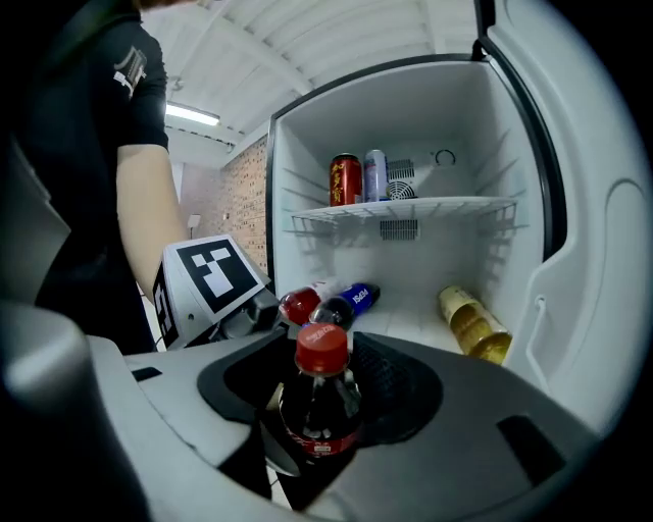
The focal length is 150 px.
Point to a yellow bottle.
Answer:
[474,324]

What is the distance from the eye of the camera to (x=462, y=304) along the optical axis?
219mm

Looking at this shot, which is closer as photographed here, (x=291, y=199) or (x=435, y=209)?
(x=435, y=209)

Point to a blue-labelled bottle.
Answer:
[353, 300]

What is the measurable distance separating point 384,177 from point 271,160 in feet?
0.763

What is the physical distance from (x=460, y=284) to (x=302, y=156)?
0.477m

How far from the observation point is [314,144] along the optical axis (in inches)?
13.24

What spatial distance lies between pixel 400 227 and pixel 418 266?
4.02 inches

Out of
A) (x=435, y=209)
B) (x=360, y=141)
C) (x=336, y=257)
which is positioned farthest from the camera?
(x=336, y=257)

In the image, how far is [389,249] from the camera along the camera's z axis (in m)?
0.366

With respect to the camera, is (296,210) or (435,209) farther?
(296,210)

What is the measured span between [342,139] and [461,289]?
0.441 meters

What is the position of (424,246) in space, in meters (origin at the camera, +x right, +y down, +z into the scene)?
(0.228, -0.025, 0.319)

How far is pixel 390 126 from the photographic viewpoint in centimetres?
26.2

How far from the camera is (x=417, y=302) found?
33.5 cm

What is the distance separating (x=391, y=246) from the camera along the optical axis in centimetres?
36.2

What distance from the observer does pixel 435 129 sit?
23.9 centimetres

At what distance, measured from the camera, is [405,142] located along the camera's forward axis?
300 millimetres

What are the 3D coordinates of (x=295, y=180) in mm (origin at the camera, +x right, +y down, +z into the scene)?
(-70, -173, 324)
